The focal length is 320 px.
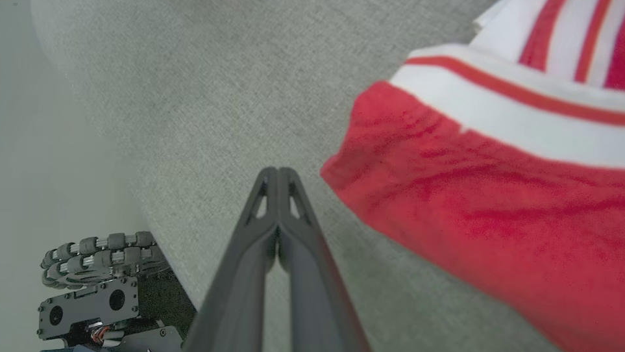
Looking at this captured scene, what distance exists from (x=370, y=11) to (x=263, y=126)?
0.247 ft

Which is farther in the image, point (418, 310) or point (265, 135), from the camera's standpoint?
point (265, 135)

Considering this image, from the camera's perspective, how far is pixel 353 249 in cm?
13.1

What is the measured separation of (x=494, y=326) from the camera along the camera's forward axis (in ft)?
0.377

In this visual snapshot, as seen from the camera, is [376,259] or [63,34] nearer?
[376,259]

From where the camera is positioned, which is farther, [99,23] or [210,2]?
[99,23]

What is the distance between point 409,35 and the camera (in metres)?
0.144

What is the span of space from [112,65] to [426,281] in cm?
21.8

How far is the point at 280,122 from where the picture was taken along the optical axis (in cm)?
15.1

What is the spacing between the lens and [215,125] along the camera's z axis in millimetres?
161

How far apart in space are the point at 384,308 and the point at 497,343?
0.037m

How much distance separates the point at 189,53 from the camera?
177mm

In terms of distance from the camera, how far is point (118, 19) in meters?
0.201

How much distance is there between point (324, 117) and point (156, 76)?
0.111 metres

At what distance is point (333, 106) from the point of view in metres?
0.145

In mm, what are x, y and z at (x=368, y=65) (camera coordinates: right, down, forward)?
(25, -51, 146)

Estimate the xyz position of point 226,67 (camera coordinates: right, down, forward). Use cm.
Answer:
(-4.7, -5.9, 16.7)
